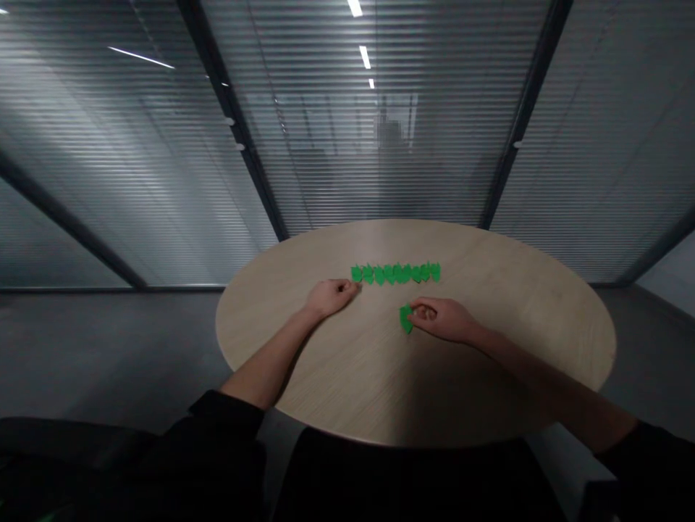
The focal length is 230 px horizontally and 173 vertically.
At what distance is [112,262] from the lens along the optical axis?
229.9 centimetres

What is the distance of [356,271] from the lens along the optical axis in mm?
556

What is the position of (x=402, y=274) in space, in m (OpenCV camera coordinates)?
(0.136, 0.045, 0.539)

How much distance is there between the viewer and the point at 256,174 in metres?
1.096

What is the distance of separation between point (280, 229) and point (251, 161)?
42.1cm

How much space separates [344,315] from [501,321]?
29.7cm

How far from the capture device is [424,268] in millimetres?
543

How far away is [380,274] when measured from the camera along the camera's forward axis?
548 mm

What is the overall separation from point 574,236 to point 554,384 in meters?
1.423

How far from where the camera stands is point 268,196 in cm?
118.7

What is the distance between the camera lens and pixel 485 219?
3.671 ft

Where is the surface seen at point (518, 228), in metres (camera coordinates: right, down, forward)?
(0.920, -0.234, 1.080)

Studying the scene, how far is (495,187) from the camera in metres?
0.985

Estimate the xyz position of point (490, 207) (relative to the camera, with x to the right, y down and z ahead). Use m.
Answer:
(0.728, -0.364, 1.047)

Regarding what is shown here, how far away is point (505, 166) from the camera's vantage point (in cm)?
90.1
